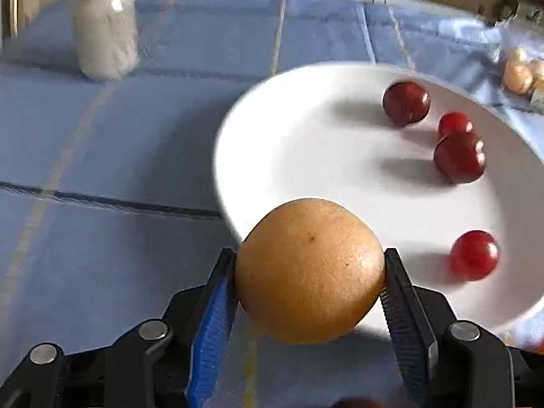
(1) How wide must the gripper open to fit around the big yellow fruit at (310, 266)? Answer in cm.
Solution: Somewhere near 4.0 cm.
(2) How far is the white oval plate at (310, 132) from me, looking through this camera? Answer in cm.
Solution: I'd say 30.0 cm.
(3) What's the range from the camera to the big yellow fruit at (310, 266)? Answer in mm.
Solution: I'd estimate 98 mm.
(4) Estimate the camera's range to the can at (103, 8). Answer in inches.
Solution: Somewhere near 11.2 in.
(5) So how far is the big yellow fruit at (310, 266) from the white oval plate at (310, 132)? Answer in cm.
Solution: I'd say 20.8 cm.
